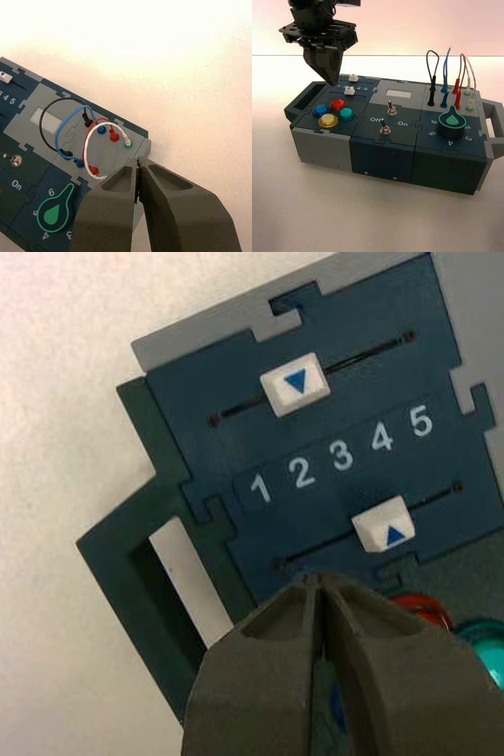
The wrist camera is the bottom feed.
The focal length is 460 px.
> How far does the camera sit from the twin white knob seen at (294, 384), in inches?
5.4 inches.
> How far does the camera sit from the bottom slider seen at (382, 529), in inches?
6.0 inches.
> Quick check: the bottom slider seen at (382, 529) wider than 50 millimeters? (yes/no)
No.
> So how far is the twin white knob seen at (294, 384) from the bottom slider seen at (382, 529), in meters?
0.056 meters.
